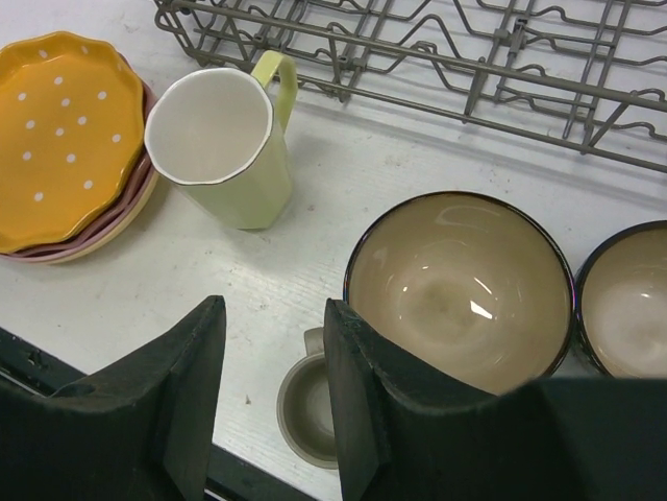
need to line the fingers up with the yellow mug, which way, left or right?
Left.
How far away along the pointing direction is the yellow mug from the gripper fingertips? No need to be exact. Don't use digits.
Eighteen centimetres.
